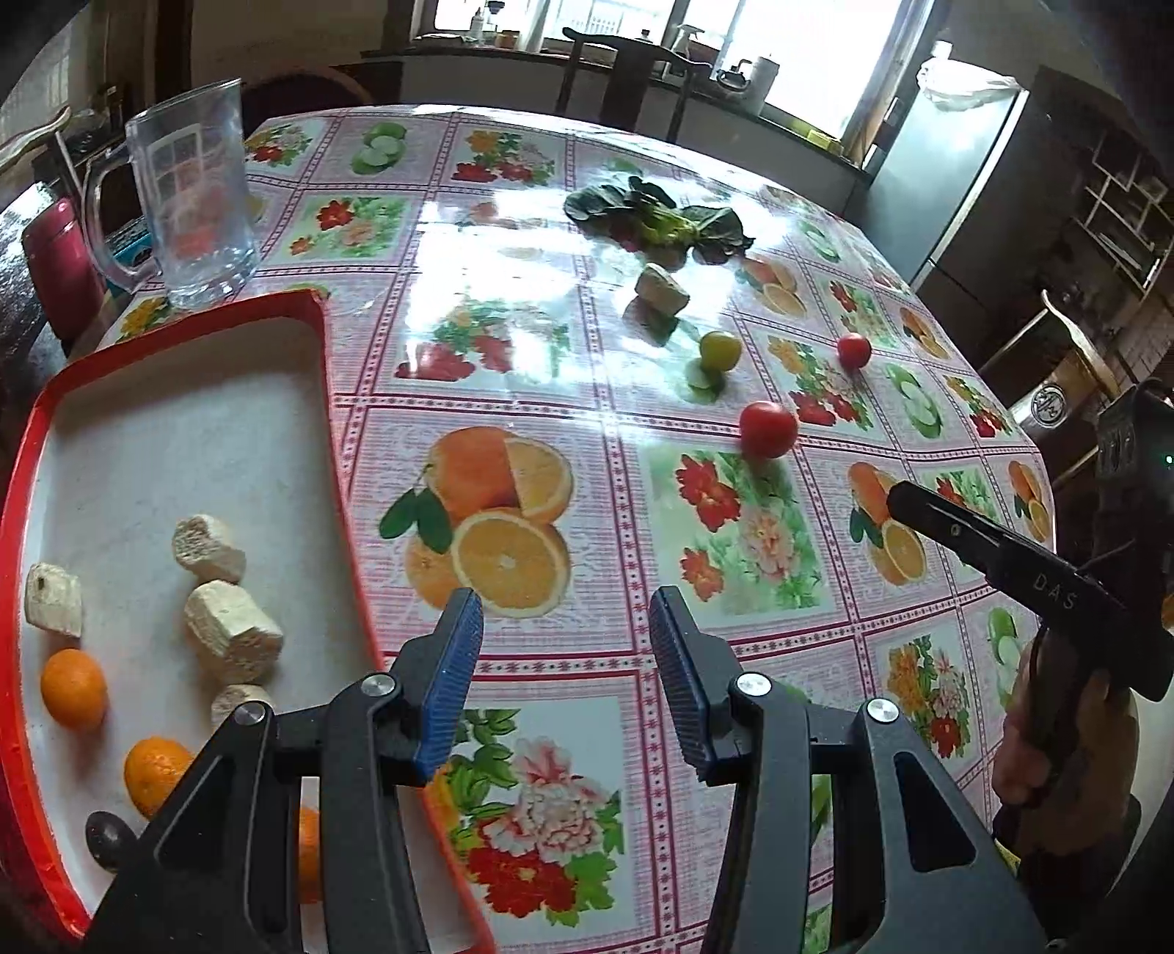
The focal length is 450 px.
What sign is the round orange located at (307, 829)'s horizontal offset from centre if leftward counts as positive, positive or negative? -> positive
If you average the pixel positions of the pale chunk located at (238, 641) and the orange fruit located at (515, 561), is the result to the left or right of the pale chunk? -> right
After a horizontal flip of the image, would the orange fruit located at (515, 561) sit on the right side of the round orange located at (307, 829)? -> no
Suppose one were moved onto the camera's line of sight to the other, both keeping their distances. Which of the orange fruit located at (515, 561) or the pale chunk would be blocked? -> the orange fruit
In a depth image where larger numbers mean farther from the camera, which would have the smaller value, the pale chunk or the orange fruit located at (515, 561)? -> the pale chunk
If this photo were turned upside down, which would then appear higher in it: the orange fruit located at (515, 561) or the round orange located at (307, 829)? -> the round orange
